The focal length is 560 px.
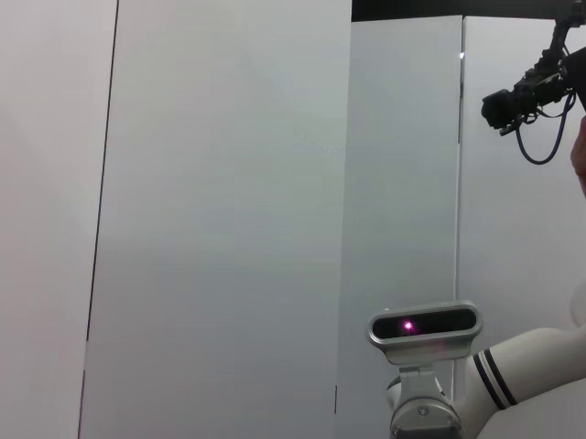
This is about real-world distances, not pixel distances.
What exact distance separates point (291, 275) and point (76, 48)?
0.423m

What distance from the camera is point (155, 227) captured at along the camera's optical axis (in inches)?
31.52

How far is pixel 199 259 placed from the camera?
80.4cm

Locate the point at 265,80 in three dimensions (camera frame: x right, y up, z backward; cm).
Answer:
(-3.2, 20.6, -81.3)

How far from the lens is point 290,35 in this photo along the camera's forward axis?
814mm

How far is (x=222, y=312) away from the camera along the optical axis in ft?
2.640

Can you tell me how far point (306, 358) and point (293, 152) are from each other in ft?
0.992

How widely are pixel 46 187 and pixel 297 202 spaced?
1.096 feet

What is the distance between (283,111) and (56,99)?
303 millimetres

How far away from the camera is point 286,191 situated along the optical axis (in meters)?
0.813

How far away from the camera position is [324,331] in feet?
2.668

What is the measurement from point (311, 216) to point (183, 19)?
0.342 m

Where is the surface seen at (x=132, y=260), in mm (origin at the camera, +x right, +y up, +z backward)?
(-220, -54, -795)

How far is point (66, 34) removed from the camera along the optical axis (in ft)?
2.351

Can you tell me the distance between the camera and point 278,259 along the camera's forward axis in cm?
81.0

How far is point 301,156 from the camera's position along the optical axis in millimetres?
815

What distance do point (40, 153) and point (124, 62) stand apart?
209 millimetres

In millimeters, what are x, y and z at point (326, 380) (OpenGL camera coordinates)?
(57, -230, -814)
